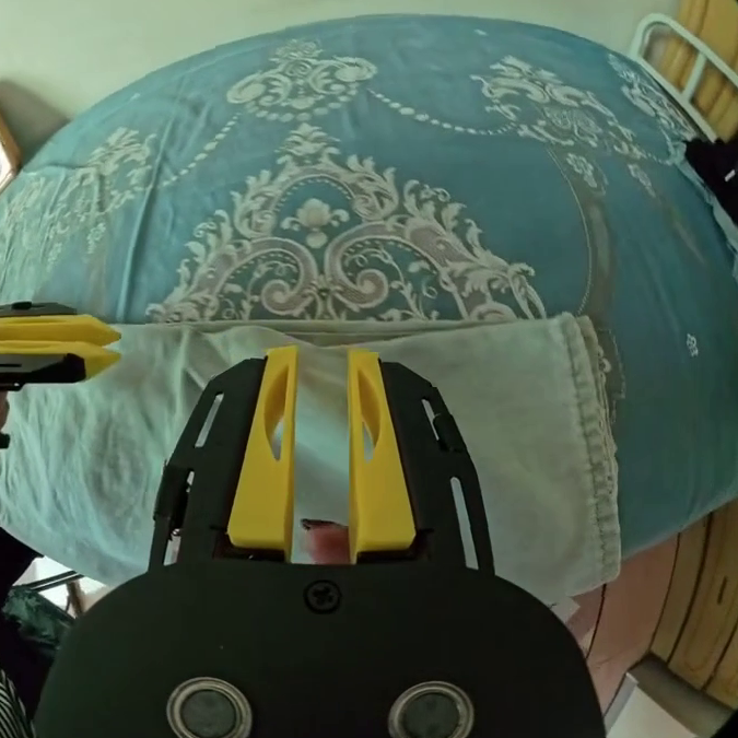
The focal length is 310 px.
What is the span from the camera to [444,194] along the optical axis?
0.318 meters

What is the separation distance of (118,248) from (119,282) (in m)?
0.070

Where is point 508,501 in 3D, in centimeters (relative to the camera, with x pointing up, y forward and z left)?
(-10.8, 23.0, -11.9)

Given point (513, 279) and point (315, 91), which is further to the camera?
point (315, 91)

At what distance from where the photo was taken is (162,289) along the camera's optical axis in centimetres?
30.8

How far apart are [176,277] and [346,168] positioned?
0.250 metres

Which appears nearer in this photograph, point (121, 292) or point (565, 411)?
point (565, 411)

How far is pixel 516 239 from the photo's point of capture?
30.2cm

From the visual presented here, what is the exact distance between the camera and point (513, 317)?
11.08 inches

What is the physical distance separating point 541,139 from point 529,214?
17.4cm

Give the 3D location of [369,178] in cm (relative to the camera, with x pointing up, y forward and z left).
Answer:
(22.8, 32.8, -0.6)

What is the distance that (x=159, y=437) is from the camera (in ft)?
0.834

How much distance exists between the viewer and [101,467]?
9.57 inches

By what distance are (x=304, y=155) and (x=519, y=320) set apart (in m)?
0.334

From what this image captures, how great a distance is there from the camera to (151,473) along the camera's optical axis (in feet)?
0.802

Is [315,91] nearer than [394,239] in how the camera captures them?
No

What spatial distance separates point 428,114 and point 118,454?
0.598m

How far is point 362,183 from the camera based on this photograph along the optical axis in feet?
1.071

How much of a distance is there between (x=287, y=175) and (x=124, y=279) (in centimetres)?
26.2

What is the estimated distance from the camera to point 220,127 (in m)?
0.377

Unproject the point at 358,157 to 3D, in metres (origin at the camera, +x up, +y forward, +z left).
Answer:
(0.268, 0.337, 0.006)
